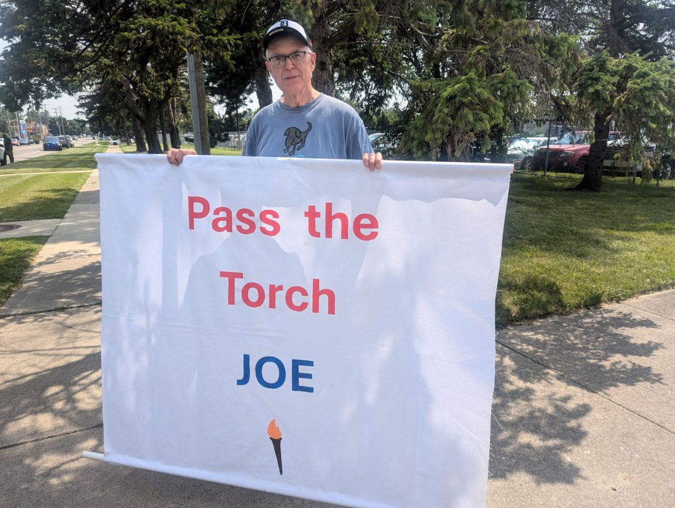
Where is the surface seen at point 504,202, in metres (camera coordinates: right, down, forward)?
(0.61, -0.19, 1.86)

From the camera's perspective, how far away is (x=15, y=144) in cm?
6796

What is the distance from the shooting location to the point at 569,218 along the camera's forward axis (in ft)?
30.0

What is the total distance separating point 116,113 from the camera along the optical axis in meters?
28.9

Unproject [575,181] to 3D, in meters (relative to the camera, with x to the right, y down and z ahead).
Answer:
(6.93, -2.10, 14.71)

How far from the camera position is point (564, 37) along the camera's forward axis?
3.74 m

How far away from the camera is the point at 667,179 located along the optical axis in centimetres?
1470

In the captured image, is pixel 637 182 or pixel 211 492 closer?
pixel 211 492

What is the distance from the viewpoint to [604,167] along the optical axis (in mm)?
15635

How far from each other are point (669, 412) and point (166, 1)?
4.79 metres

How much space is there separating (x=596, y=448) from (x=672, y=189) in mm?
13311

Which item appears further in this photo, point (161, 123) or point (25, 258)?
point (161, 123)

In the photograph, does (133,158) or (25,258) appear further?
(25,258)

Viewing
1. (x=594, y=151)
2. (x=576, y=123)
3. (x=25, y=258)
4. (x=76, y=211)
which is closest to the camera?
(x=576, y=123)

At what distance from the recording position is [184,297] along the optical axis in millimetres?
2194

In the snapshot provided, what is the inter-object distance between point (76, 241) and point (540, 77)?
260 inches

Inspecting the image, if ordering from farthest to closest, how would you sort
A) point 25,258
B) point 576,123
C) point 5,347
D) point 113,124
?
1. point 113,124
2. point 25,258
3. point 576,123
4. point 5,347

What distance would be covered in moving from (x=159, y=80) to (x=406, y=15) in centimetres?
459

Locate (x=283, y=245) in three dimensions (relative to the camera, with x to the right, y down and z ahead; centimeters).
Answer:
(-22, -4, 207)

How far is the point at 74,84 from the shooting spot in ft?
44.7

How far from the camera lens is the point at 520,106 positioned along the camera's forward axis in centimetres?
358

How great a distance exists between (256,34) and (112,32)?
145 cm

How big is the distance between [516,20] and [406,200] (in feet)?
7.77
